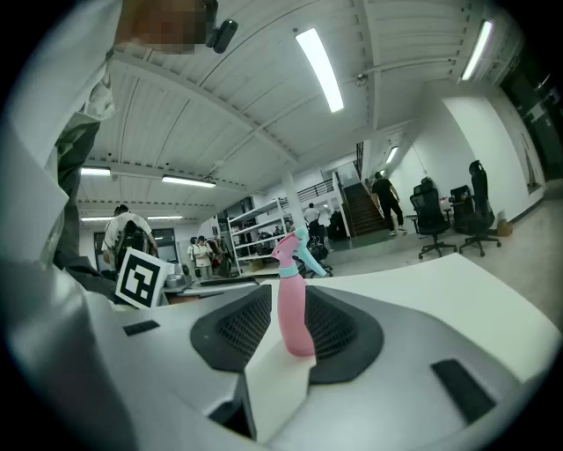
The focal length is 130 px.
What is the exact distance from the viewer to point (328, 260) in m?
3.133

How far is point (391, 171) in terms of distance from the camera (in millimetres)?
4066

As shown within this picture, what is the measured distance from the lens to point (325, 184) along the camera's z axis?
4.919 m

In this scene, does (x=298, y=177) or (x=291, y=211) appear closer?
(x=291, y=211)

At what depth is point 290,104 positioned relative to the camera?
172.4cm

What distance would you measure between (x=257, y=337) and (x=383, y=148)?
5058 millimetres

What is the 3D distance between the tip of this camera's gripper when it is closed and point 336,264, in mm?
3323

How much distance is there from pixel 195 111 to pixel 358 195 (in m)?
5.441

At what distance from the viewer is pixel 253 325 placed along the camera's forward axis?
3.23 inches

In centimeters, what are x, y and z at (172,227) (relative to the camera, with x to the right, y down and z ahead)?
(-448.1, 22.8, 443.7)

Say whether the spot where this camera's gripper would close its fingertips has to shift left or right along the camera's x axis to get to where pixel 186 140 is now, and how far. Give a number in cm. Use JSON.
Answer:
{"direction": "left", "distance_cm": 169.6}

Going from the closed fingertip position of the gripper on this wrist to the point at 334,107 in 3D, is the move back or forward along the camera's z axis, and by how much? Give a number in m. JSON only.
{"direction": "forward", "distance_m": 1.362}

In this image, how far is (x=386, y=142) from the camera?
293.3 centimetres

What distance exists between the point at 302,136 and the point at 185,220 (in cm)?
517.6

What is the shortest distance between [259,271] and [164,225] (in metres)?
4.266

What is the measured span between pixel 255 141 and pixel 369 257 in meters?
3.525

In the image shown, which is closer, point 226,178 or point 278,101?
point 278,101

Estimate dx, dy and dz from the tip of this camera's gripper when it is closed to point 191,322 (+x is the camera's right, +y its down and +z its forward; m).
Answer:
(-0.037, -0.005, -0.060)

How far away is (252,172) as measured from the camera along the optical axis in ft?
11.705

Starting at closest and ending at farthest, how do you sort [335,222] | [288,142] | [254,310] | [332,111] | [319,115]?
1. [254,310]
2. [332,111]
3. [319,115]
4. [288,142]
5. [335,222]

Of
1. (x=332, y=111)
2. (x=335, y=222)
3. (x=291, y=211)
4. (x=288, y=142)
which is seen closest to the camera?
(x=332, y=111)

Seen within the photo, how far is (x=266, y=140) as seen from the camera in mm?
2269

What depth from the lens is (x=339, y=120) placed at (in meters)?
2.218

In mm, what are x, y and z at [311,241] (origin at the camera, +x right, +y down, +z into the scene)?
(609, 431, 2845)

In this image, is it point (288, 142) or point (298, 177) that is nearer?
point (288, 142)

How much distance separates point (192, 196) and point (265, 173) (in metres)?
2.421

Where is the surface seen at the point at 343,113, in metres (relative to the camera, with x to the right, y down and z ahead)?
(1.161, -2.124, 2.030)
